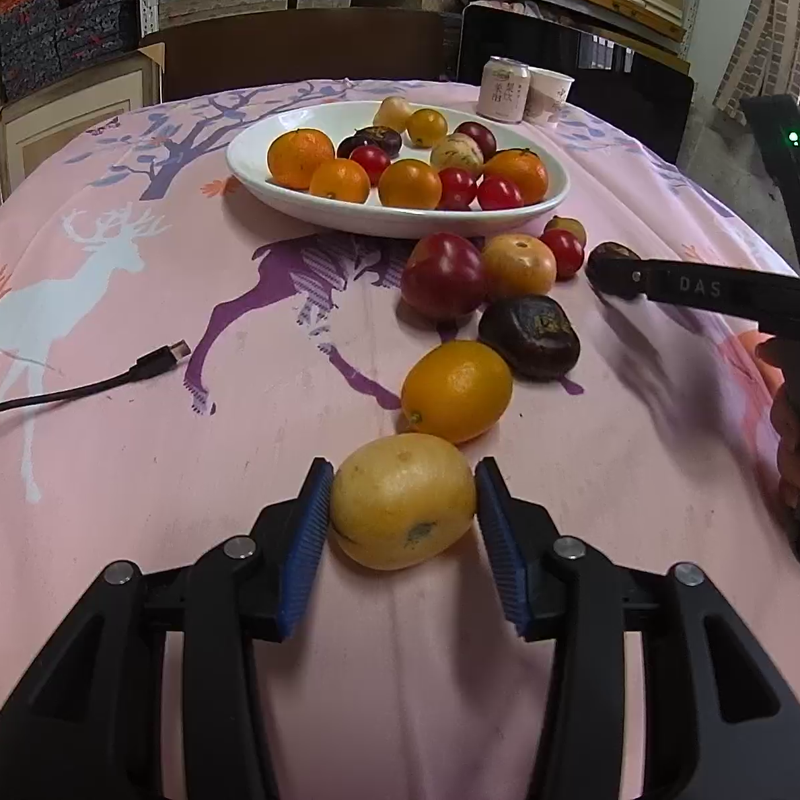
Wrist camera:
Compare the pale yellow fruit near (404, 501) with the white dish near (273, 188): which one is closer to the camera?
pale yellow fruit
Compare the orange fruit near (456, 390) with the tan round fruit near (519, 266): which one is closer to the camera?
orange fruit
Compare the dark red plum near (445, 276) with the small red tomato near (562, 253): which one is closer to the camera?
dark red plum
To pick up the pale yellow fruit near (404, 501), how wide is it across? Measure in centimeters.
4.1
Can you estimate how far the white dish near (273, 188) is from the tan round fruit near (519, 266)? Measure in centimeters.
13.7
